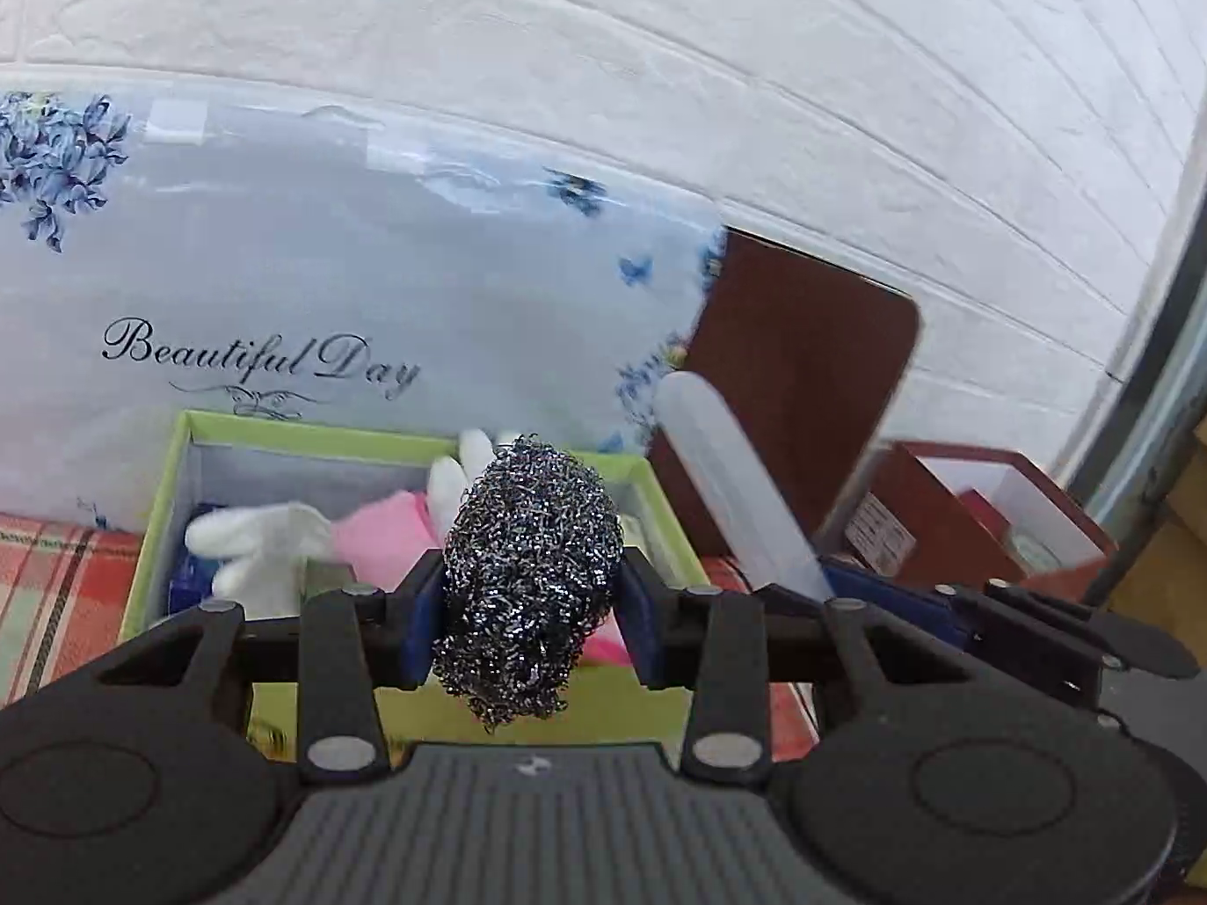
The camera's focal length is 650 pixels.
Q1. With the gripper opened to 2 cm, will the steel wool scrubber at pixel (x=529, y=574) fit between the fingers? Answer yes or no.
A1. no

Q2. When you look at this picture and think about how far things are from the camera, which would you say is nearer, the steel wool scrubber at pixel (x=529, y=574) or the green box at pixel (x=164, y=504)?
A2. the steel wool scrubber

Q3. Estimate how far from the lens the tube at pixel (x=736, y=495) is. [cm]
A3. approximately 18.5 cm

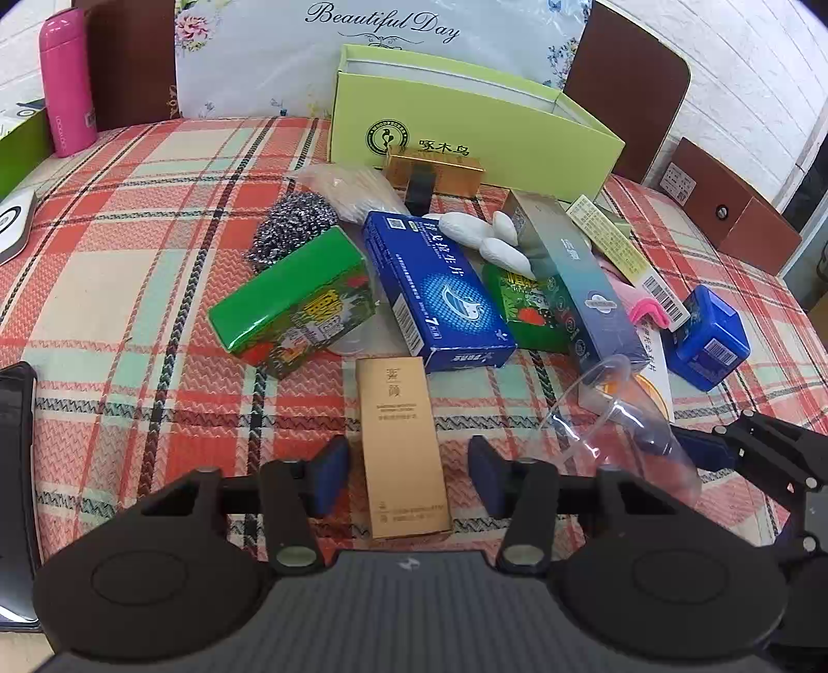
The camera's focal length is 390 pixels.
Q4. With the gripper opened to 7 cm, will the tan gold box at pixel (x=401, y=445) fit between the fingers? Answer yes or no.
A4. yes

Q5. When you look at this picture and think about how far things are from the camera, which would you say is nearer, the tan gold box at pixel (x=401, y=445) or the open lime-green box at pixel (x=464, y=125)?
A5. the tan gold box

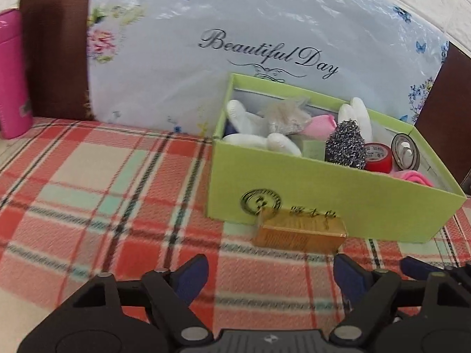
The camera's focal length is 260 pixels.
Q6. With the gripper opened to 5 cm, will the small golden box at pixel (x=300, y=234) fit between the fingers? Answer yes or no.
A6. yes

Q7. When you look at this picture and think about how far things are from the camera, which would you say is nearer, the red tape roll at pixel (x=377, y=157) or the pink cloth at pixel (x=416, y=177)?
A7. the pink cloth

